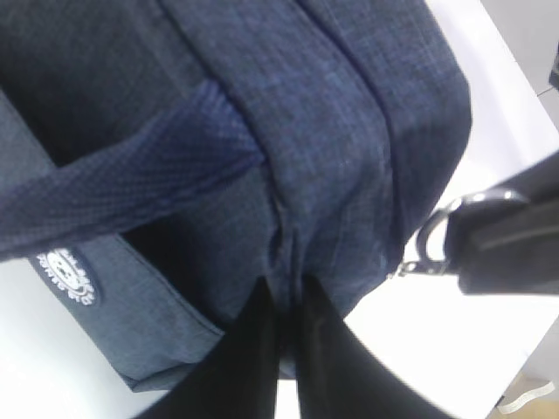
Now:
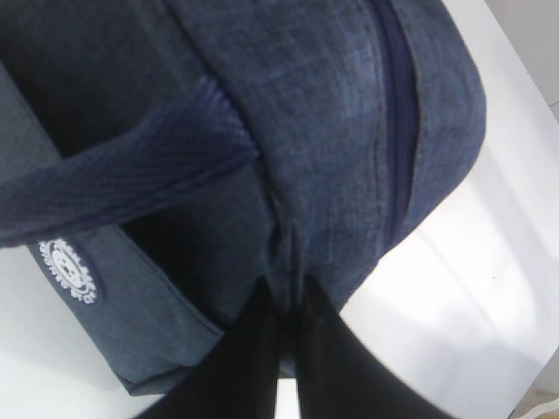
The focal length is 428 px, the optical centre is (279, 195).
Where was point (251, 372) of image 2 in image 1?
on the gripper
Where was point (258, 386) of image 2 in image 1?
on the gripper
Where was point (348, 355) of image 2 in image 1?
on the gripper
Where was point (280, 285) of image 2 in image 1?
moved
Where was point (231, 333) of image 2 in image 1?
on the gripper
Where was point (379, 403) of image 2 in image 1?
on the gripper
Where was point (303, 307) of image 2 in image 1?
on the gripper
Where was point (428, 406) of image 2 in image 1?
on the gripper
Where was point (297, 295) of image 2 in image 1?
on the gripper
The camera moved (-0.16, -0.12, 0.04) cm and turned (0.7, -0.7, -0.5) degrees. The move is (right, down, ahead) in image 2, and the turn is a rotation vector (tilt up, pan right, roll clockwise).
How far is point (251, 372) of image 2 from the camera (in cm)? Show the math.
In image 1: it moves with the camera, so can't triangulate
Estimated depth ≈ 7.5 cm
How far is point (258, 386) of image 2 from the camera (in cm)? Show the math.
In image 1: it moves with the camera, so can't triangulate
Estimated depth ≈ 7.3 cm
